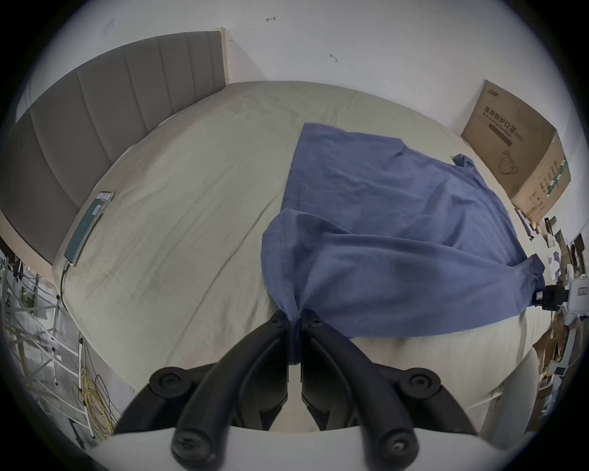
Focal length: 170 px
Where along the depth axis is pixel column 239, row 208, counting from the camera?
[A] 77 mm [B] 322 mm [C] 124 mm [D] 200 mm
[D] 200 mm
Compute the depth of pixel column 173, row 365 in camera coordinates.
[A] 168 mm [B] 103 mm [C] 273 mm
[B] 103 mm
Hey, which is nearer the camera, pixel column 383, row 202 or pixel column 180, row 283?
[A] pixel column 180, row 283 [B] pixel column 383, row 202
[A] pixel column 180, row 283
